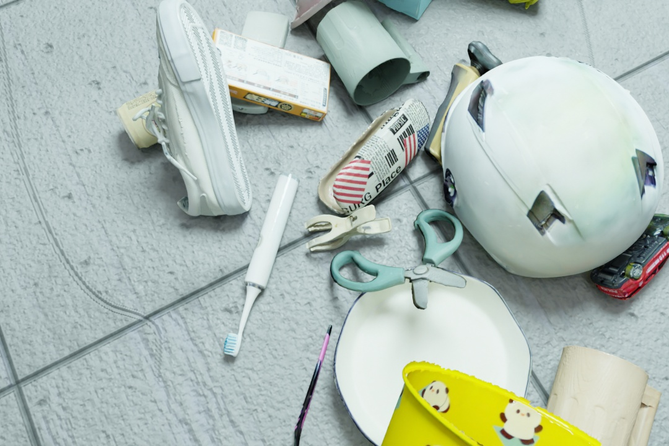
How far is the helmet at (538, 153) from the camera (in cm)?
60.5
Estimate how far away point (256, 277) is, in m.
0.64
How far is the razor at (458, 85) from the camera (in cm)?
71.0
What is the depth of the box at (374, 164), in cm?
66.7
